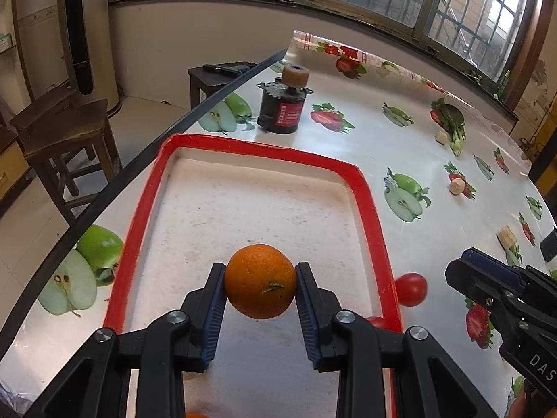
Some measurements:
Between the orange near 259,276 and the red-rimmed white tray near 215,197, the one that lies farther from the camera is the red-rimmed white tray.
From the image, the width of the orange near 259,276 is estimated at 3 cm.
